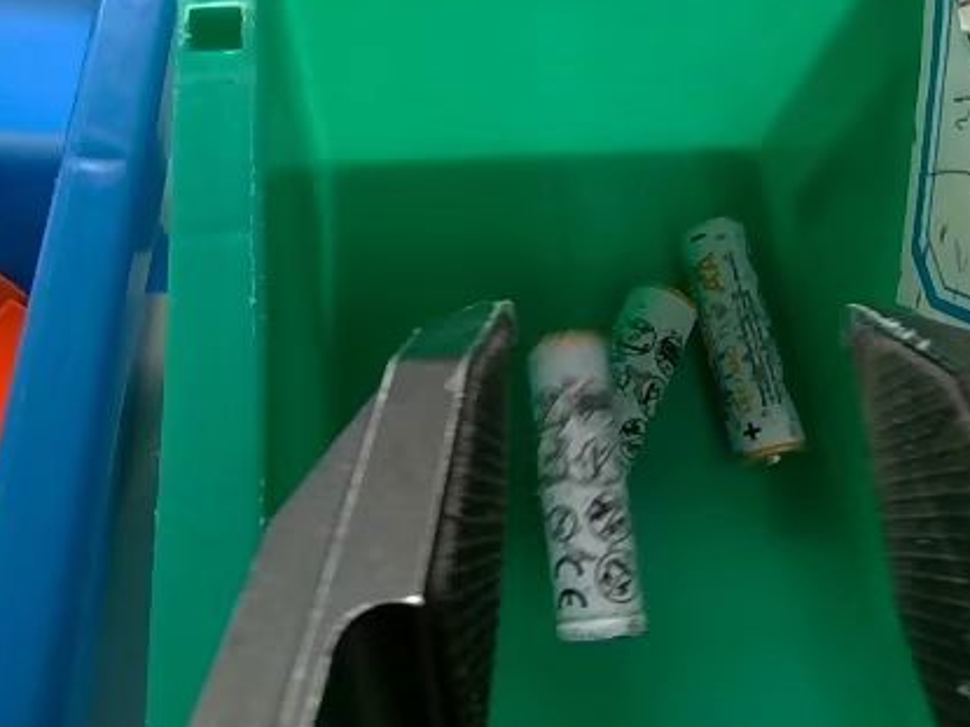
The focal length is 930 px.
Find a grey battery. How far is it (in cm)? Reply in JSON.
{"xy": [763, 424], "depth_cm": 18.5}
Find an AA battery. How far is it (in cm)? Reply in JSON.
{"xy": [655, 323], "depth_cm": 19.2}
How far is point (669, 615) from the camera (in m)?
0.179
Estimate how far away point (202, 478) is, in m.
0.098
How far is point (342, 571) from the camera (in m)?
0.061
